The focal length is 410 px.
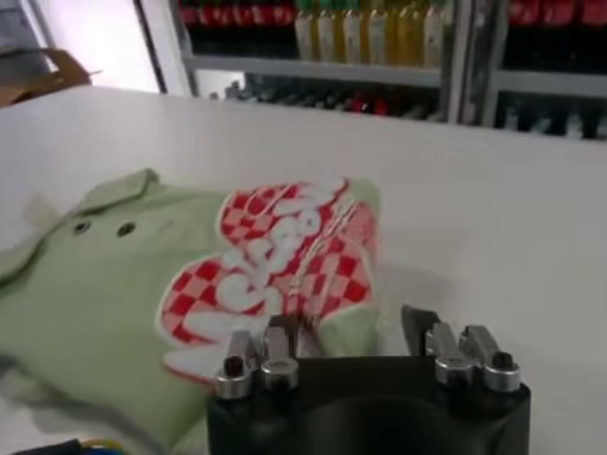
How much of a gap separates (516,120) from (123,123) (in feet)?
3.027

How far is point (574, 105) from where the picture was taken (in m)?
0.961

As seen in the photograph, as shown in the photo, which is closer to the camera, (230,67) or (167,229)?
(167,229)

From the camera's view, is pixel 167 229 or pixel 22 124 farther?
pixel 22 124

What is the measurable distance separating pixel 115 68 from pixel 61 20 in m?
0.429

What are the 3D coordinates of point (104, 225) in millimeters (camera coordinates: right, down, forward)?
(-144, -1, 309)

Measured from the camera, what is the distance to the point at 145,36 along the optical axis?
129.4 cm

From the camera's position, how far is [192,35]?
4.361 feet

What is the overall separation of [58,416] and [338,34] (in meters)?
1.054

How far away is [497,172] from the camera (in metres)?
0.383

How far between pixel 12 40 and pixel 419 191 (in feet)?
10.811

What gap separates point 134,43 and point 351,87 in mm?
1659

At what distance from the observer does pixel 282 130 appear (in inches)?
20.84

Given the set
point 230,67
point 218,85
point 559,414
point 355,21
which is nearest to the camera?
point 559,414

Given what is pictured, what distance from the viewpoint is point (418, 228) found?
0.325 meters

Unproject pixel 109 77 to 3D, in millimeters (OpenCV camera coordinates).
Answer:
(-1196, -932, 2637)

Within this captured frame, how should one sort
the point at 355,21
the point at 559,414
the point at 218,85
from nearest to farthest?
1. the point at 559,414
2. the point at 355,21
3. the point at 218,85

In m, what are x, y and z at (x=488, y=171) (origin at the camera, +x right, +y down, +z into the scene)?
(0.185, -0.056, 0.387)

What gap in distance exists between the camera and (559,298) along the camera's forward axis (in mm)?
247

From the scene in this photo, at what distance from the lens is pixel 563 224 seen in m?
0.306

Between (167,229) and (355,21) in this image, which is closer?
(167,229)

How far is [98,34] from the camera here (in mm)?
2477

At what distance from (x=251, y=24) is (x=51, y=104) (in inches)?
24.97
